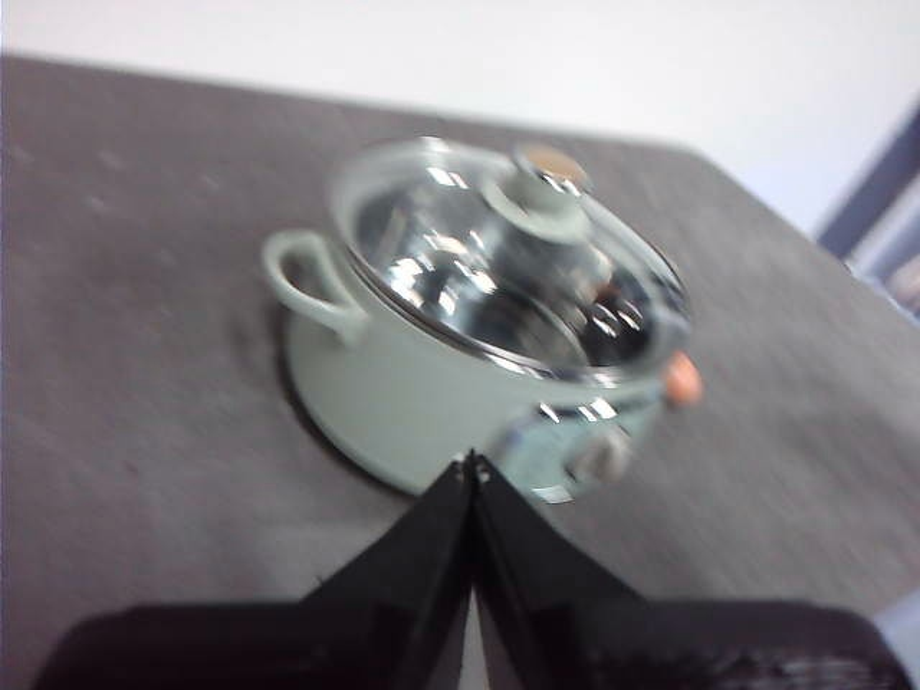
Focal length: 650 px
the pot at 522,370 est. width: 245 mm
